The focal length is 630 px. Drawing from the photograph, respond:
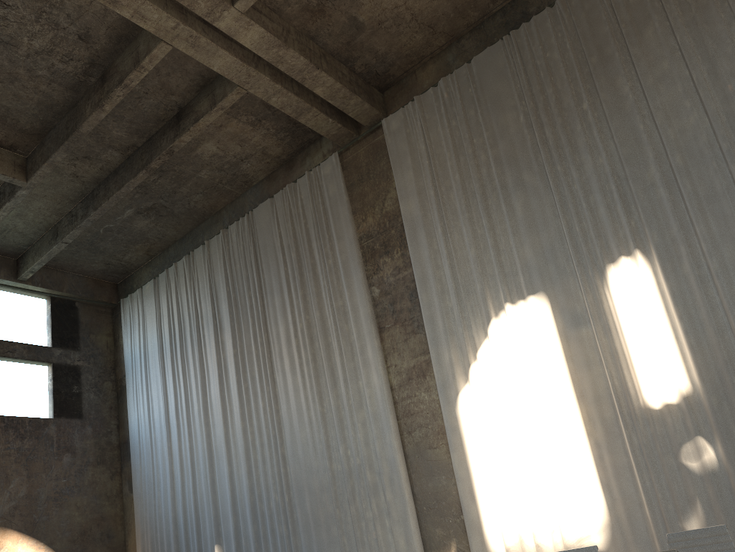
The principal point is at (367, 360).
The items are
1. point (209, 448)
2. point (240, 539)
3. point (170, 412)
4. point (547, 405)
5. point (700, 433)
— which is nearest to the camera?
point (700, 433)

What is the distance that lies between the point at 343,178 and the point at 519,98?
3595 millimetres

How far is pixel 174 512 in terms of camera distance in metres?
13.7

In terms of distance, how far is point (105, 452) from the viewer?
15.5 m

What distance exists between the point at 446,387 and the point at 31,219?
9.85m

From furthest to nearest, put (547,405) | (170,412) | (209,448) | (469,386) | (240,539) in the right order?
1. (170,412)
2. (209,448)
3. (240,539)
4. (469,386)
5. (547,405)

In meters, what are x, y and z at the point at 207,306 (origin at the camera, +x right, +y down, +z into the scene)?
(-3.57, -1.22, 14.05)

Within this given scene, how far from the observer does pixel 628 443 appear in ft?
26.3

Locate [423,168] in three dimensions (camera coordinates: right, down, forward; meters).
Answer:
(0.94, -3.27, 10.70)

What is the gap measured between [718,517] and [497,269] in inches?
174

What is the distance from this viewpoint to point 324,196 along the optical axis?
1219 centimetres

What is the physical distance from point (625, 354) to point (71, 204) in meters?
11.3

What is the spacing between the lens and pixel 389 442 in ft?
34.1

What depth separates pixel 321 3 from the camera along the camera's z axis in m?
9.66

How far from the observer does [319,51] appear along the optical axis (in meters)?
10.4

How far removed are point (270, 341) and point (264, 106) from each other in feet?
14.3

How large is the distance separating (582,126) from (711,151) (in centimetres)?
182

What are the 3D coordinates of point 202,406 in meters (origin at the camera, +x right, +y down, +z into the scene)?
(-3.56, 0.97, 13.56)

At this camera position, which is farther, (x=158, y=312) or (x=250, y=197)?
(x=158, y=312)

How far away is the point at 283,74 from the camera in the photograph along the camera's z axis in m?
10.6

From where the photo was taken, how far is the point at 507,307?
30.6 ft

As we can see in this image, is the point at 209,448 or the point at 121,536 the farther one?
the point at 121,536

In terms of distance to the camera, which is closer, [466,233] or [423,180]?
[466,233]
